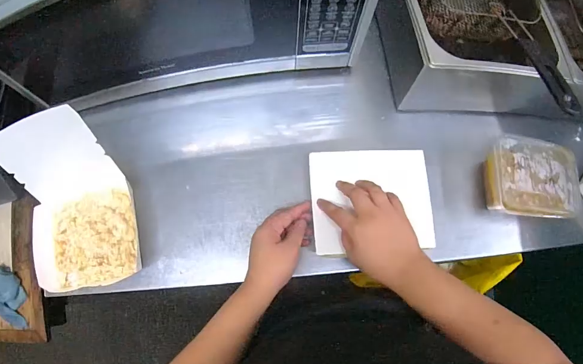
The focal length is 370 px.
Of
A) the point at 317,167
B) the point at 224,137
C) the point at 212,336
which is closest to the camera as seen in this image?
the point at 212,336

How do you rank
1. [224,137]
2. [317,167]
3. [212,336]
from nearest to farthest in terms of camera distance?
[212,336] < [317,167] < [224,137]

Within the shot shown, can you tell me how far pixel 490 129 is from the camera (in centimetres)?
58.3

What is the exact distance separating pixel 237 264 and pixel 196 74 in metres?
0.306

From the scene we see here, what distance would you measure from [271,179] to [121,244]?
243 mm

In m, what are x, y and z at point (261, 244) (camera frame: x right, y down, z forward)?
(-0.036, 0.076, 0.442)

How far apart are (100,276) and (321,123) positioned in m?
0.414

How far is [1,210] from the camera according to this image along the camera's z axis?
587 mm

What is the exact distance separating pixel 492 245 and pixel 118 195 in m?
0.594

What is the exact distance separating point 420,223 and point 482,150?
0.205 metres

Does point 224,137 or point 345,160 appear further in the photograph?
point 224,137

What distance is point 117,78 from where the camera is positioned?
21.34 inches

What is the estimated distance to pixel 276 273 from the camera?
41.9 centimetres

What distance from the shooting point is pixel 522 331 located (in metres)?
0.310

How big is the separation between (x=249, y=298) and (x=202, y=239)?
0.155 m

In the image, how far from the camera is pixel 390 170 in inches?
19.89

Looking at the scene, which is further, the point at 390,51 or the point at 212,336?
the point at 390,51

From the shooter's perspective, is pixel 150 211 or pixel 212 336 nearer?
pixel 212 336

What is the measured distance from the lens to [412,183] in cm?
50.1

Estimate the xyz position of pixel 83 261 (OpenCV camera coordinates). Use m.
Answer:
(-0.320, 0.108, 0.487)

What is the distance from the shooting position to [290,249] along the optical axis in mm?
441

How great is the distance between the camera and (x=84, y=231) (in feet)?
1.633

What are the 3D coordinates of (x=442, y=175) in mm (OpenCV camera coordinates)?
(240, -17, 555)
